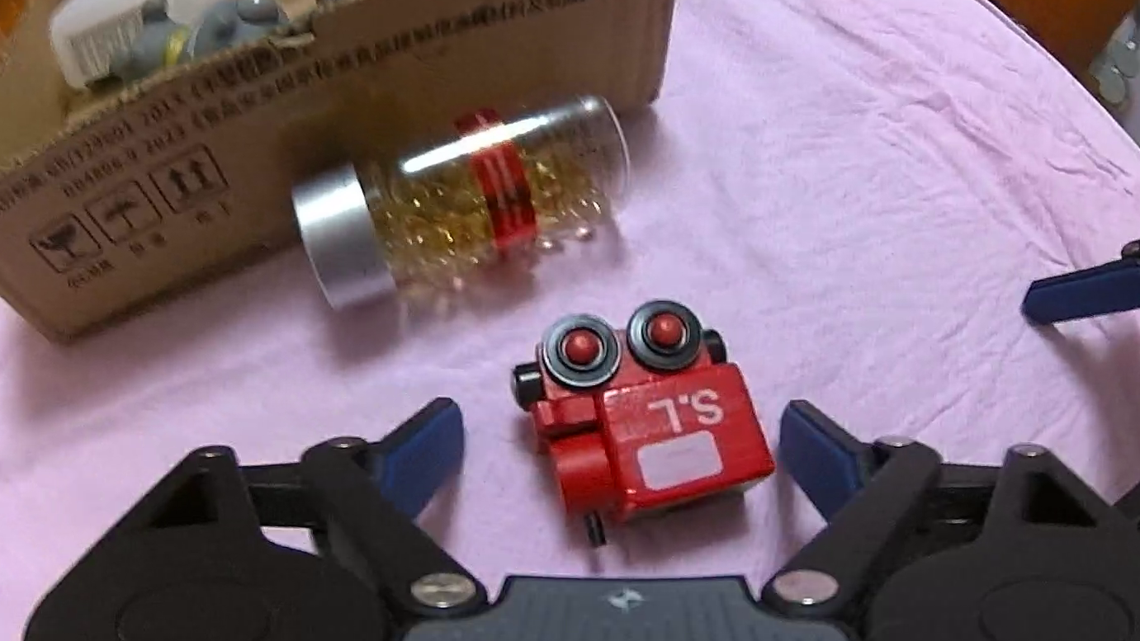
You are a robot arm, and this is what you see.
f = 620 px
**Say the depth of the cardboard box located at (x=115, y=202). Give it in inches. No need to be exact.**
5 inches

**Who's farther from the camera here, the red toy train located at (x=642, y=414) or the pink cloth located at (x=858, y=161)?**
The pink cloth

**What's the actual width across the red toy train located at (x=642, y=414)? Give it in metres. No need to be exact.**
0.05 metres

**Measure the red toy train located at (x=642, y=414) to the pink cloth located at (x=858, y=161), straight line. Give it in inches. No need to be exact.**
6 inches

